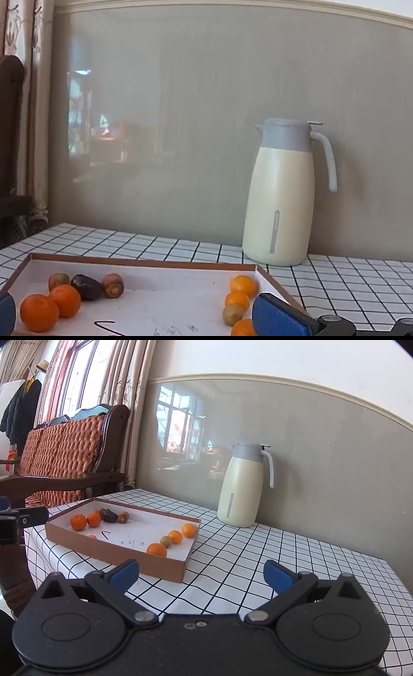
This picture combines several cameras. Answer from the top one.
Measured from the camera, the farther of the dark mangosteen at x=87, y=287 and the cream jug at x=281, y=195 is the cream jug.
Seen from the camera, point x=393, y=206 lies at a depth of seven hundred seventy-five millimetres.
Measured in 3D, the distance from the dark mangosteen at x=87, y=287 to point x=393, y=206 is six hundred ninety-seven millimetres.
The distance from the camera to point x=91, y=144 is eight hundred fifty-two millimetres.
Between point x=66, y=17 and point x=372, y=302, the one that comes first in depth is point x=372, y=302.
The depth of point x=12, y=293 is three hundred fifty-five millimetres.
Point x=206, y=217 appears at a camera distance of eight hundred twenty-five millimetres.
